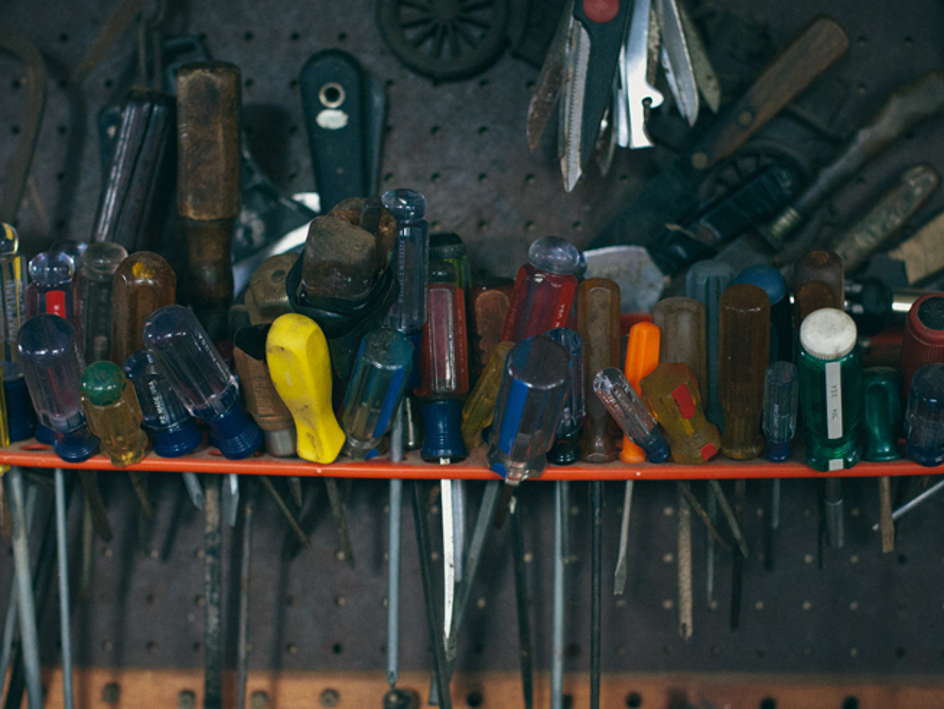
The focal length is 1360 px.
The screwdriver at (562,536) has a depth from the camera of 84.6 centimeters.
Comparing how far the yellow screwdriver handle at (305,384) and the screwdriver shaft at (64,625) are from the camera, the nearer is the yellow screwdriver handle.
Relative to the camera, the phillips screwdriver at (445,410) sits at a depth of 79.1 centimeters.
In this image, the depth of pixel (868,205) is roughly 93.0 centimeters.
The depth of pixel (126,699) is 97.9 centimeters.
